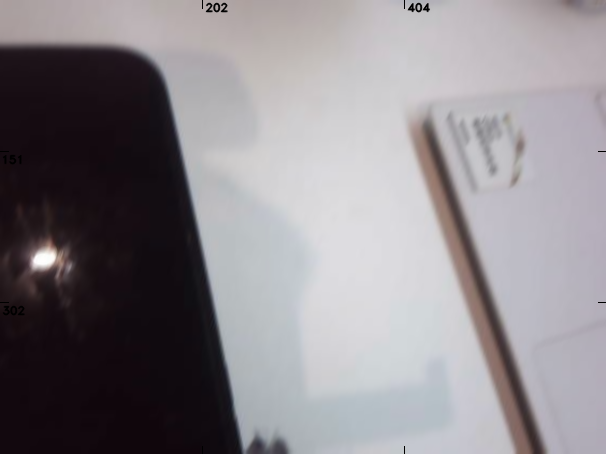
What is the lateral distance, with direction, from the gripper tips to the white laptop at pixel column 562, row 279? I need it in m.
Taken left-right from the claw, the white laptop at pixel column 562, row 279 is located 0.097 metres to the right.
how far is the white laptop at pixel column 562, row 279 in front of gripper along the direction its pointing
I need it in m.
Counting only the direction the gripper points, the white laptop at pixel column 562, row 279 is ahead of the jaw tips by 0.085 metres.
